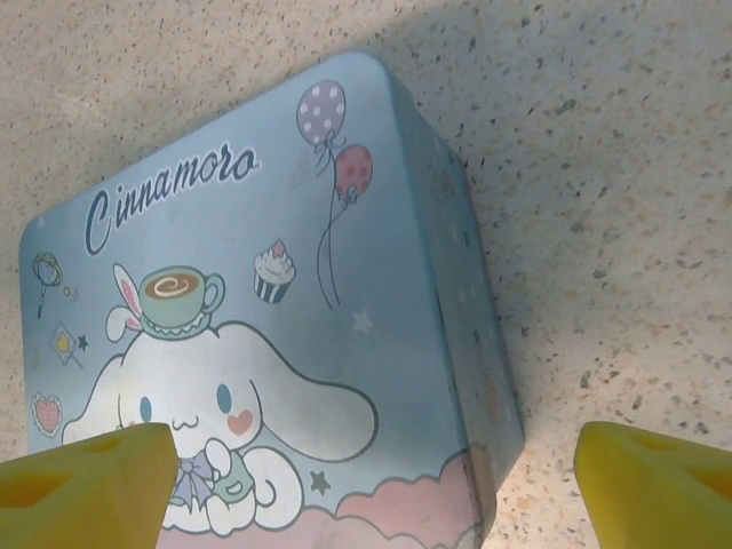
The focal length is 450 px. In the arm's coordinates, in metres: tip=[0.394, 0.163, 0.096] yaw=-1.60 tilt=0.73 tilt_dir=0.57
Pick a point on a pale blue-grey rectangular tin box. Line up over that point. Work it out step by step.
Pale blue-grey rectangular tin box: pixel (270, 291)
Spot straight below the gripper: (393, 436)
Offset right in the image ≈ -0.035 m
Offset up in the image ≈ 0.034 m
Image right, in the arm's axes = (cos(yaw), sin(yaw)) = (cos(-1.60), sin(-1.60)) = (-0.029, -1.000)
Image up, in the arm's axes = (-sin(yaw), cos(yaw)) = (1.000, -0.029)
Move = offset right * image right + offset up * image up = -0.035 * (-0.029, -1.000) + 0.034 * (1.000, -0.029) = (0.035, 0.034) m
Goal = tip + move = (0.394, 0.163) + (0.035, 0.034) = (0.429, 0.197) m
Distance to move = sqrt(0.035^2 + 0.034^2) = 0.049 m
Lined up before the move (within 0.02 m)? 0.049 >= 0.02, so no
